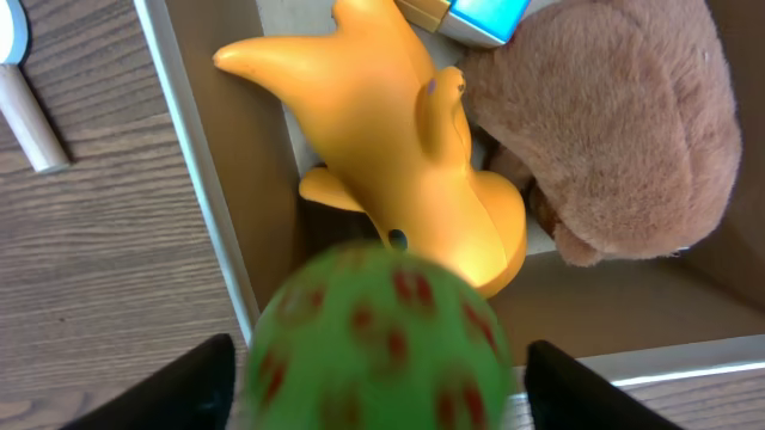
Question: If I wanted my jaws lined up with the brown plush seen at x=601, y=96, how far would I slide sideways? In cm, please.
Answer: 6.9cm to the right

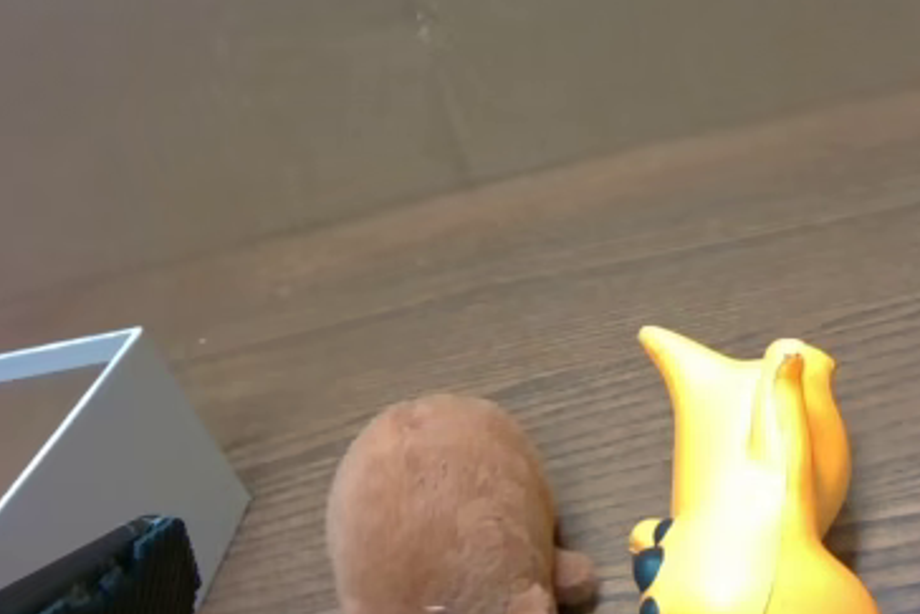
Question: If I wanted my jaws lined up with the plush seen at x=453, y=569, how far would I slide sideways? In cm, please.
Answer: 3.4cm to the left

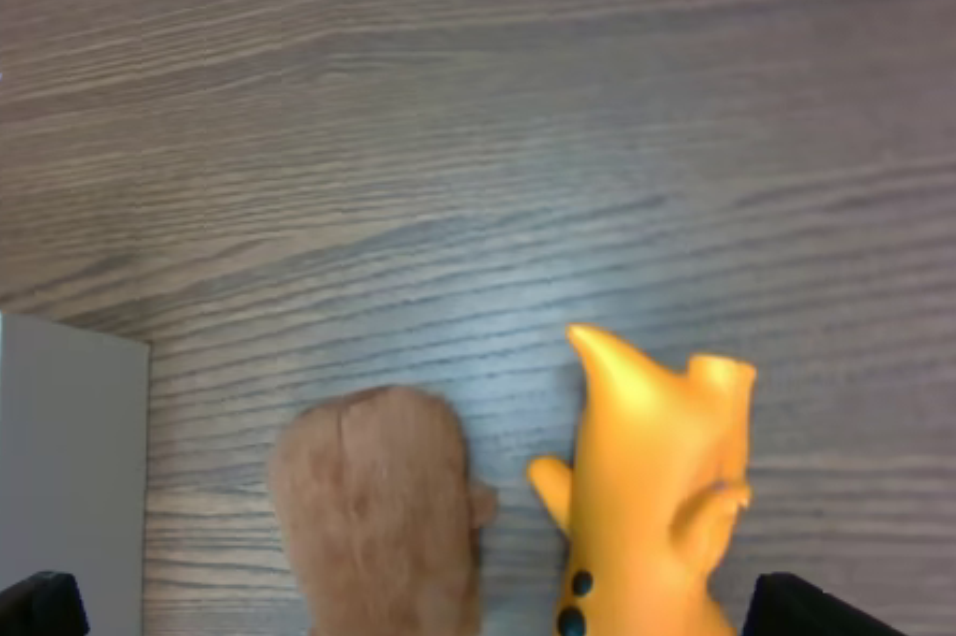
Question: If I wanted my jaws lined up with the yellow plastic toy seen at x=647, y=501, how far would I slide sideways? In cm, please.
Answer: 8.4cm to the right

